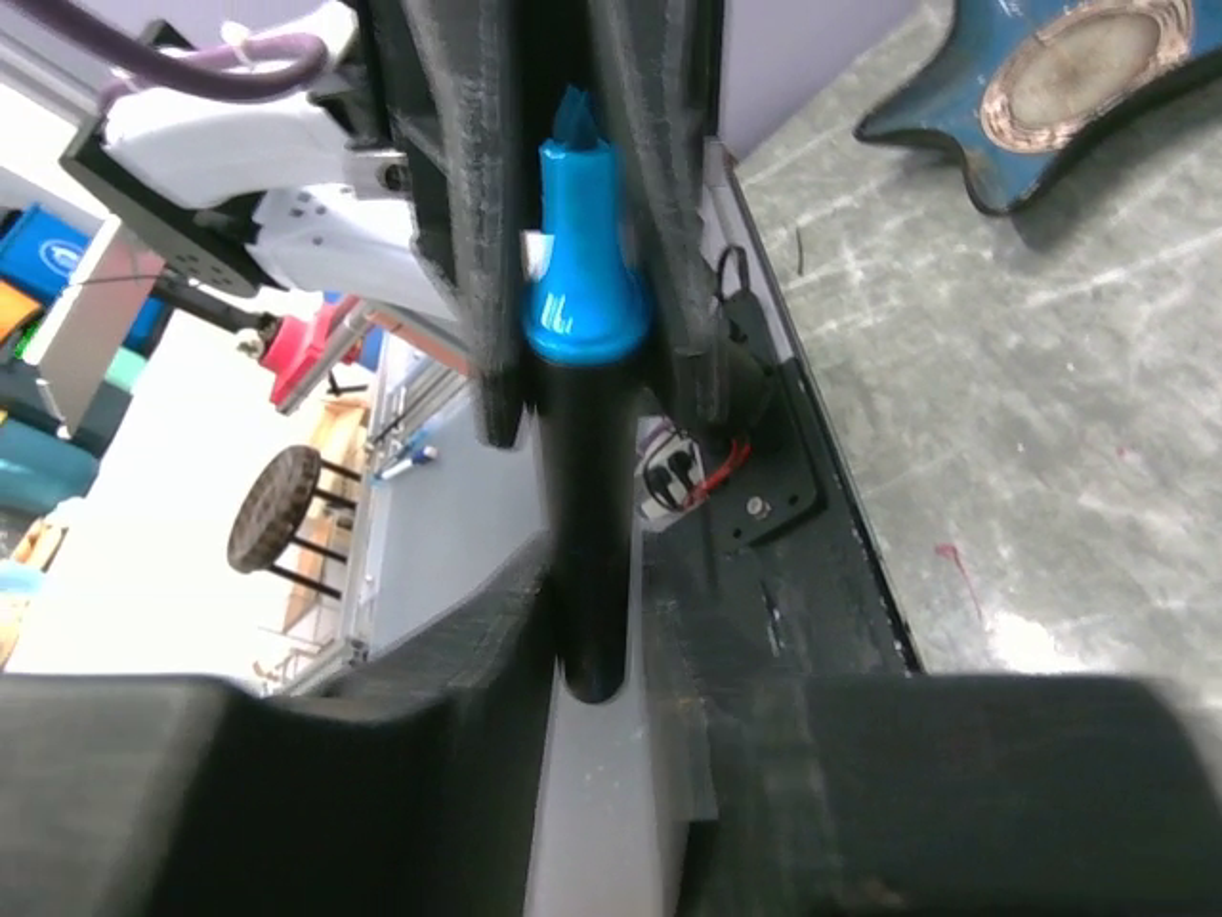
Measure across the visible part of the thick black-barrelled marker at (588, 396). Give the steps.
Actual size ≈ 1.3 cm
Endpoints: (537, 396), (636, 396)
Apparent size = 636 - 537 = 99 px
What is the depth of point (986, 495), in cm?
35.1
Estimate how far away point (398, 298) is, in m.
0.45
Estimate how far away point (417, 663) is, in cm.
8.2
